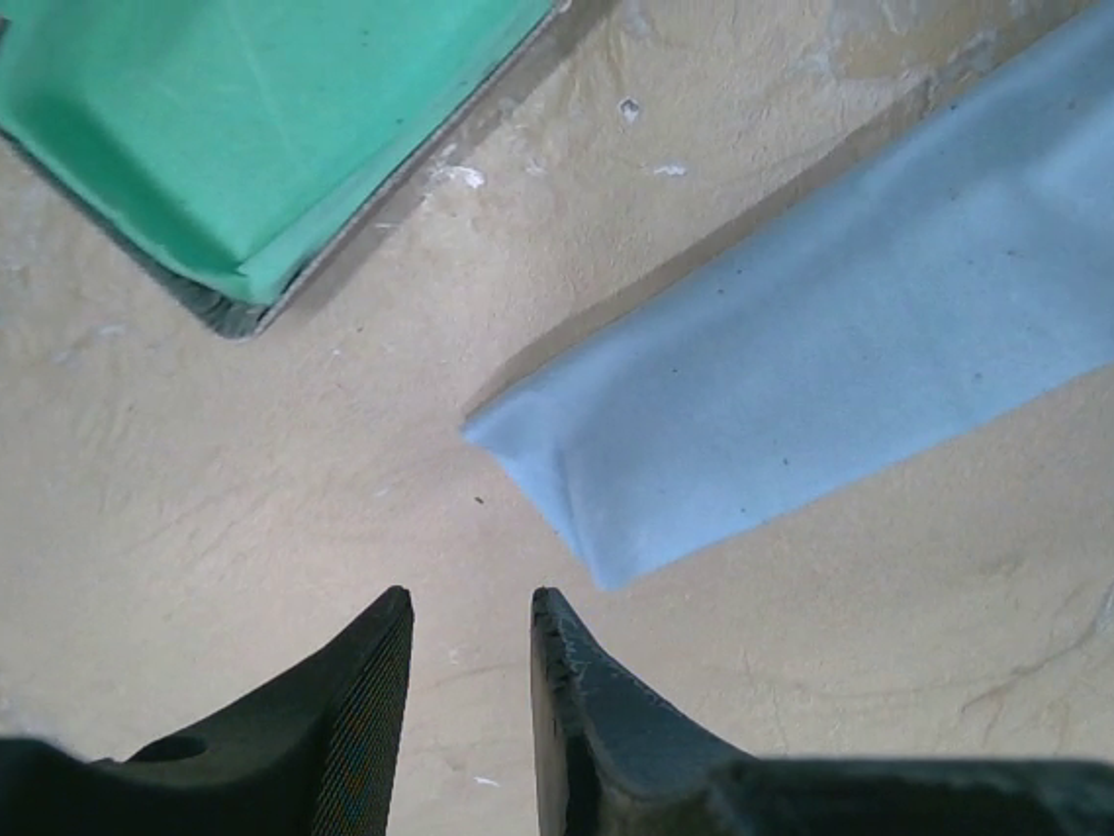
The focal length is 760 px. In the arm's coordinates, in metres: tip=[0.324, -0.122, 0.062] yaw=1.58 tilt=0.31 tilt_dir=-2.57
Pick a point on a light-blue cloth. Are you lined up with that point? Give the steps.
Light-blue cloth: pixel (950, 282)
Going straight down, the gripper lands at: (511, 474)
Gap right in the picture: about 0.087 m
Gap up in the picture: about 0.054 m
Picture right, in the arm's axes = (cos(yaw), sin(yaw)) = (cos(1.58), sin(1.58)) = (-0.009, 1.000)
Picture up, in the arm's axes = (-sin(yaw), cos(yaw)) = (-1.000, -0.009)
Move = gap right * picture right + gap up * picture up = 0.087 * (-0.009, 1.000) + 0.054 * (-1.000, -0.009) = (-0.055, 0.087) m
Target = tip + move = (0.324, -0.122) + (-0.055, 0.087) = (0.269, -0.035) m
Distance to move = sqrt((-0.055)^2 + 0.087^2) = 0.103 m
Lined up (within 0.02 m)? 0.103 >= 0.02, so no
